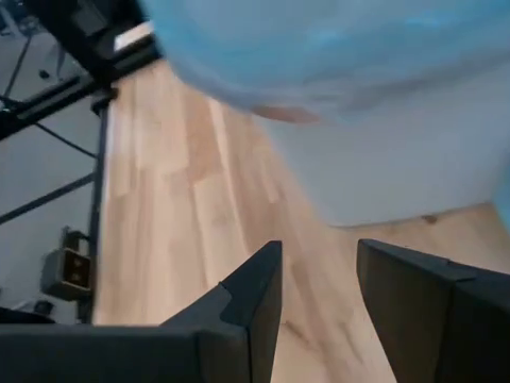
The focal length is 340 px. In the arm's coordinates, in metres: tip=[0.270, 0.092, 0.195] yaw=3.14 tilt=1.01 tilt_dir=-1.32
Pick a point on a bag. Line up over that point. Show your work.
Bag: pixel (312, 57)
Going straight down, the gripper lands at: (395, 356)
Offset right in the image ≈ 0.005 m (measured in the arm's xy plane; from this camera angle, the point appears left of the landing spot)
Offset up in the image ≈ 0.089 m
Image right, in the arm's axes = (cos(yaw), sin(yaw)) = (cos(3.14), sin(3.14)) = (-1.000, 0.002)
Image up, in the arm's axes = (-sin(yaw), cos(yaw)) = (-0.002, -1.000)
Move = offset right * image right + offset up * image up = 0.005 * (-1.000, 0.002) + 0.089 * (-0.002, -1.000) = (-0.005, -0.089) m
Goal = tip + move = (0.270, 0.092) + (-0.005, -0.089) = (0.265, 0.003) m
Distance to move = sqrt((-0.005)^2 + (-0.089)^2) = 0.089 m
Lined up before moving (within 0.02 m)? 0.089 >= 0.02, so no
